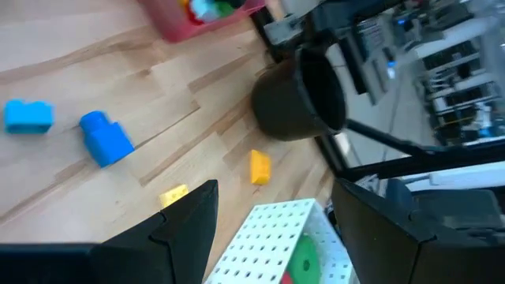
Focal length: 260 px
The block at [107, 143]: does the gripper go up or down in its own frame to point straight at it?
down

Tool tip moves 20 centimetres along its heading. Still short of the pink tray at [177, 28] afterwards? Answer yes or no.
yes

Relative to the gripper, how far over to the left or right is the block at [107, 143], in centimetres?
16.8 centimetres to the left

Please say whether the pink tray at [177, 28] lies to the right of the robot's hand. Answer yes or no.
no

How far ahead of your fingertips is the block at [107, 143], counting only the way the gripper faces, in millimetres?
roughly 158 millimetres

